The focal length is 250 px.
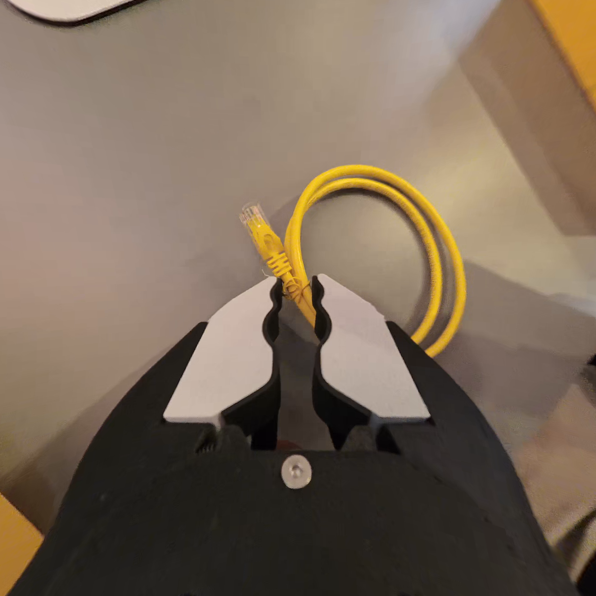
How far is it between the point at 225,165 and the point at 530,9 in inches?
13.57

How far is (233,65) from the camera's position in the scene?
0.169 meters

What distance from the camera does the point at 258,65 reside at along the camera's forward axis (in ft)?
0.568

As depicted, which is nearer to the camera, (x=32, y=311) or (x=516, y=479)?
(x=516, y=479)

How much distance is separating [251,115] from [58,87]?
0.356 feet

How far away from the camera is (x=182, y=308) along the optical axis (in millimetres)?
147

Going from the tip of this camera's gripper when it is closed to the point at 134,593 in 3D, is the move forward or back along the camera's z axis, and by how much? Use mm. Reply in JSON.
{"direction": "back", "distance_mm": 107}

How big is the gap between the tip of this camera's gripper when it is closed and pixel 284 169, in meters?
0.082

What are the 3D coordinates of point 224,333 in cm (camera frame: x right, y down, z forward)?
(-2.6, 1.2, 8.8)

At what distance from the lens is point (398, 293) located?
0.179 m

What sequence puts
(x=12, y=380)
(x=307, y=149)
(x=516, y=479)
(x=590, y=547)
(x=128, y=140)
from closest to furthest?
(x=516, y=479)
(x=12, y=380)
(x=128, y=140)
(x=307, y=149)
(x=590, y=547)

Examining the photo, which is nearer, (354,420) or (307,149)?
(354,420)

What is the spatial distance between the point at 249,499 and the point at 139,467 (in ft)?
0.085

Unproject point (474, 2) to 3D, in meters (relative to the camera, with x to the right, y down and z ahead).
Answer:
(0.160, -0.268, 0.227)

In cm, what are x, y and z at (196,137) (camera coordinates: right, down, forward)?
(-6.4, -10.1, 15.8)

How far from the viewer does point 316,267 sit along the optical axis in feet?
0.550

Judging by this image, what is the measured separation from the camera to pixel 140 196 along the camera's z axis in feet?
0.484

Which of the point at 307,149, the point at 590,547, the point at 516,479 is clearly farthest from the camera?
the point at 590,547

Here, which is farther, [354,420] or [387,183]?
[387,183]

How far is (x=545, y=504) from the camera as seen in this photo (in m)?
0.211

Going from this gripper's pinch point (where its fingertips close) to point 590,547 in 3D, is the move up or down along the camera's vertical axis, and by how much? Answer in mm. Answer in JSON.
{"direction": "down", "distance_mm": 205}

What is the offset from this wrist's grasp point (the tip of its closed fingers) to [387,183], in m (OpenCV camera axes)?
(0.066, -0.075, 0.043)

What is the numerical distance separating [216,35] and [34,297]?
19.8 cm

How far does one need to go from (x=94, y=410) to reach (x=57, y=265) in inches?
3.15

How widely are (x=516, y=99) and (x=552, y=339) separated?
21.5 cm

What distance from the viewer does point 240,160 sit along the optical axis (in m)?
0.163

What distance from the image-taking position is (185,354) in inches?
3.15
